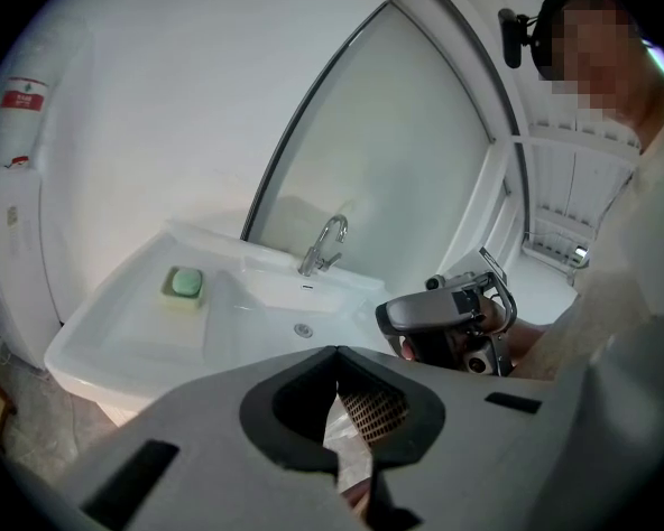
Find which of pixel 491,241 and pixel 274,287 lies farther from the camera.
pixel 491,241
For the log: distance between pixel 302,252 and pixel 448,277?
69.4 centimetres
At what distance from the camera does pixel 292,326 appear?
54.6 centimetres
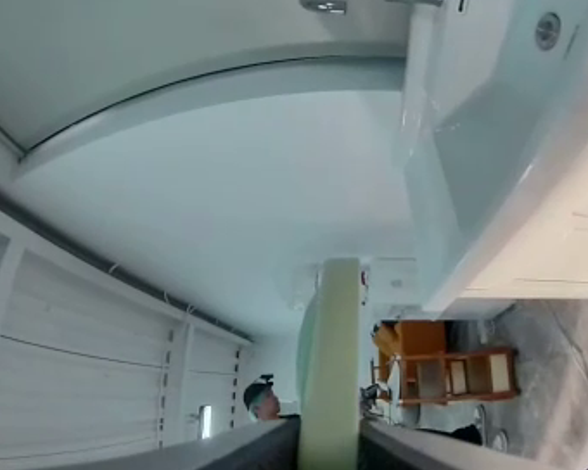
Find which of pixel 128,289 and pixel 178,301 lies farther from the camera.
pixel 178,301
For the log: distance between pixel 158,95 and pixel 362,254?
120.3 centimetres
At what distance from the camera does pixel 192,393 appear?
293.5 centimetres
